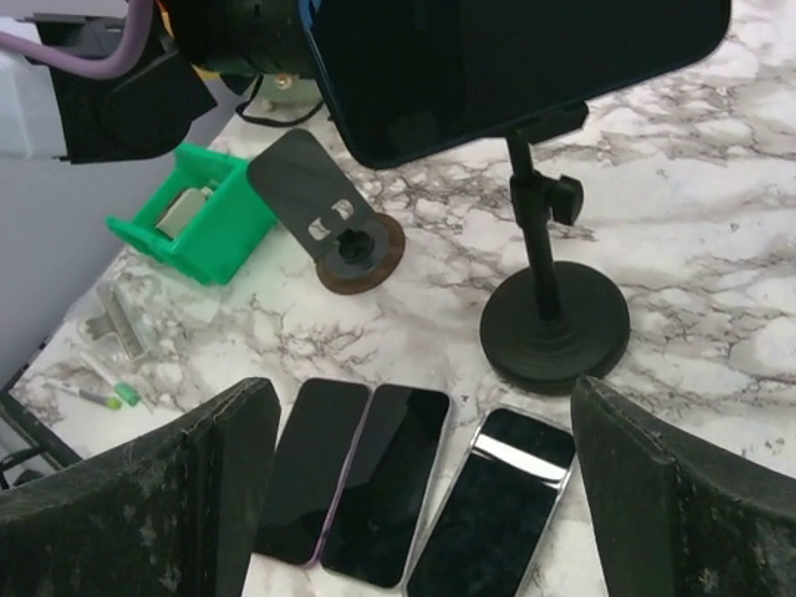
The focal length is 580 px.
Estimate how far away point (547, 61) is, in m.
0.200
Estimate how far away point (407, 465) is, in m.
0.427
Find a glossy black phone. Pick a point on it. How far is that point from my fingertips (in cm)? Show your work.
Where the fingertips would meet: at (421, 392), depth ≈ 14.9 cm
Glossy black phone: at (326, 419), depth ≈ 47.4 cm
Ahead = object depth - fingertip depth = 47.4 - 14.9 = 32.5 cm
Right of the fingertips ≈ -9.0 cm
Down from the fingertips ≈ 6.5 cm
Distance = √(ahead² + right² + down²) = √(32.5² + (-9.0)² + 6.5²) = 34.3 cm
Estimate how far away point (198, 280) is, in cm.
63.2
